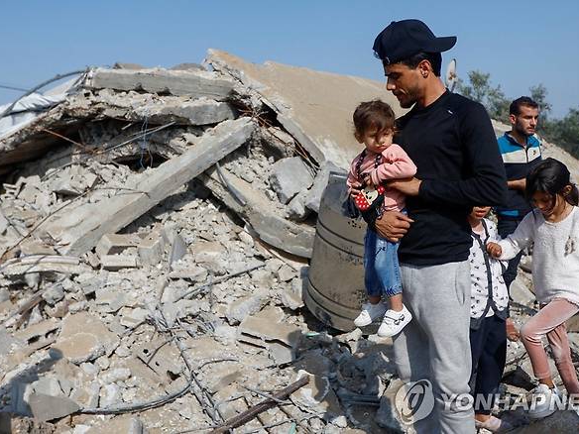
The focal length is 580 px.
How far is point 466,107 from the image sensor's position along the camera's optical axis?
89.7 inches

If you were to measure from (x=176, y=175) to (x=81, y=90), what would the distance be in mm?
1760

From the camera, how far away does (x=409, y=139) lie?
242 centimetres

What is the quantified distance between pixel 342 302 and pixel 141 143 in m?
3.17

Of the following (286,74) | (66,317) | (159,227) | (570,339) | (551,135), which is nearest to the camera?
(570,339)

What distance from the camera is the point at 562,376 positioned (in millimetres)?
3322

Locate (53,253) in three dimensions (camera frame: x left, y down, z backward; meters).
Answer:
(2.17, 0.33, -5.34)

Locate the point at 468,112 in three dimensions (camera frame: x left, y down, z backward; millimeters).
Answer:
(-706, -413, -2257)

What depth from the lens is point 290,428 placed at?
3.65 meters

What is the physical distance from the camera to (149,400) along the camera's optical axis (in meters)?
3.99

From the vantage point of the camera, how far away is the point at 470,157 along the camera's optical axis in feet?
7.45

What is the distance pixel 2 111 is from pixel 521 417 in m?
6.46

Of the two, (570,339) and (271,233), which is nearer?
(570,339)

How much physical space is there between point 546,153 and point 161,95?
6.11 meters

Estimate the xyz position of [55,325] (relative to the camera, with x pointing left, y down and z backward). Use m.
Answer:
(1.97, 0.91, -4.87)

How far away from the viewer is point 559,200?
3102 mm

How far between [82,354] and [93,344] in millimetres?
118

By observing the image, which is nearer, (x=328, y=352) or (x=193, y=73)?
(x=328, y=352)

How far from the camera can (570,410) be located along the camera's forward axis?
290 centimetres

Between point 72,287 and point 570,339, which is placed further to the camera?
point 72,287

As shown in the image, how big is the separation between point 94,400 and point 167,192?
7.64ft

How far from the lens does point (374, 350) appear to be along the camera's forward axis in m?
4.38

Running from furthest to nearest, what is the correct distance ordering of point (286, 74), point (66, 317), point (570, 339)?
1. point (286, 74)
2. point (66, 317)
3. point (570, 339)
